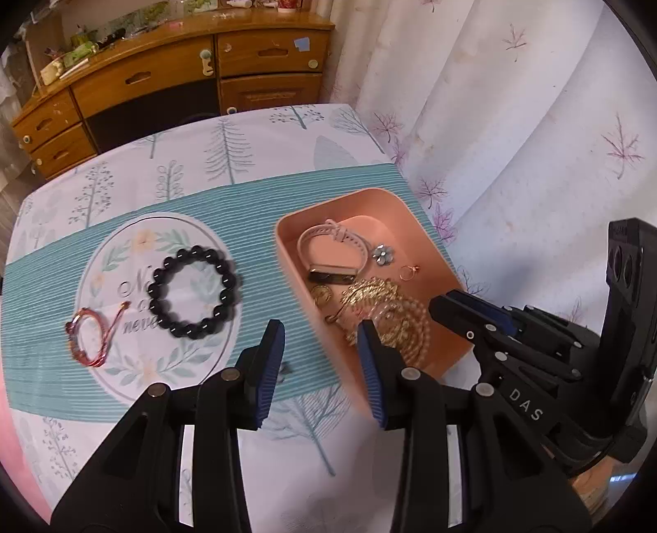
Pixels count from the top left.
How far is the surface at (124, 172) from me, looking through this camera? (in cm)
24.9
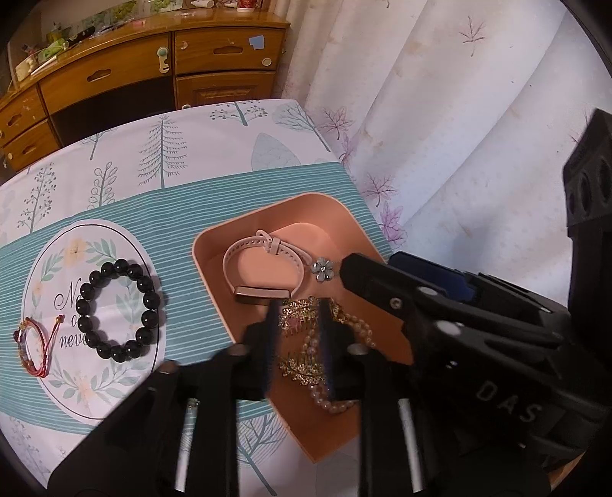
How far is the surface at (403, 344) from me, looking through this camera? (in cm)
17.7
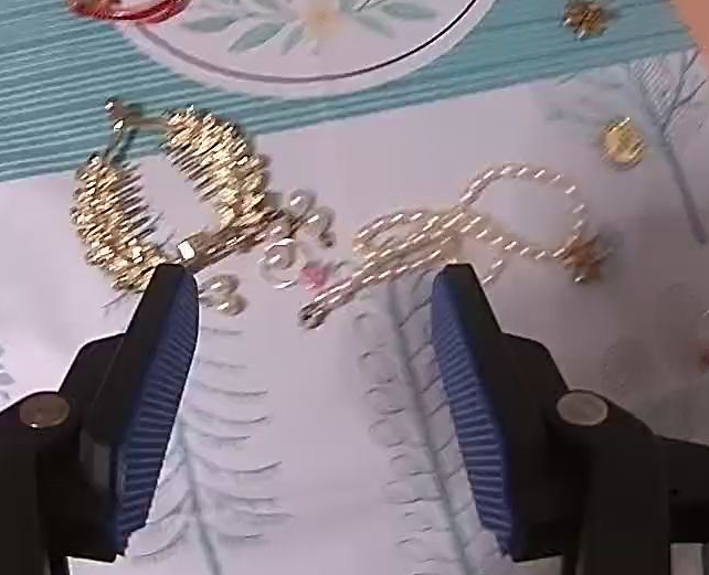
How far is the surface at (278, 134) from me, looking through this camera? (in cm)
25.4
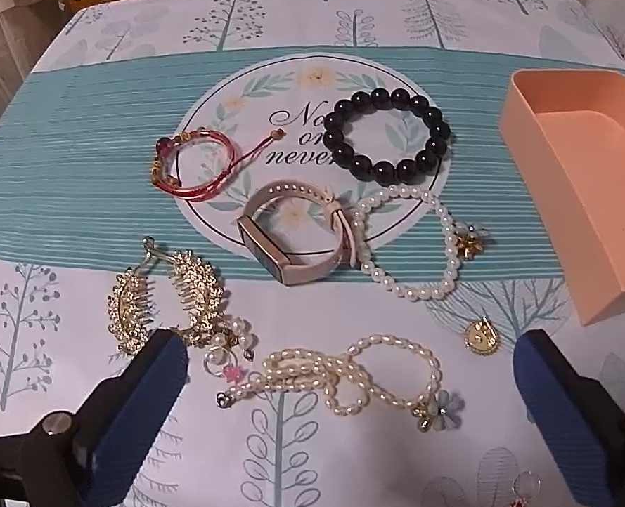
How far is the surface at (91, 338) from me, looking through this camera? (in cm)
23.9
